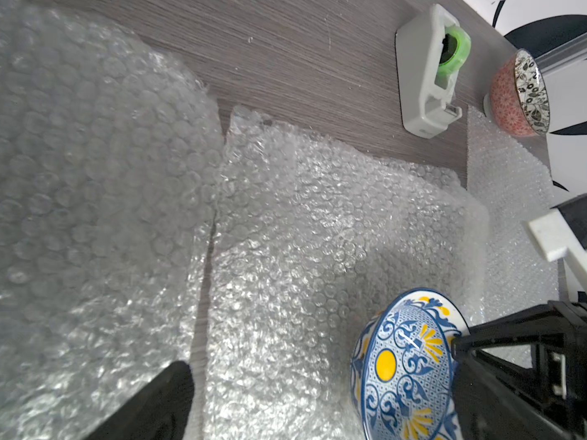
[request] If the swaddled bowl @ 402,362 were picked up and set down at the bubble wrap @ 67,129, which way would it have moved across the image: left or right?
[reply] Left.
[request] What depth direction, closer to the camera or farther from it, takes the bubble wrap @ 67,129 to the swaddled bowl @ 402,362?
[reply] Farther.
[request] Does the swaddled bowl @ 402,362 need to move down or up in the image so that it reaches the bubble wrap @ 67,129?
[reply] Up.
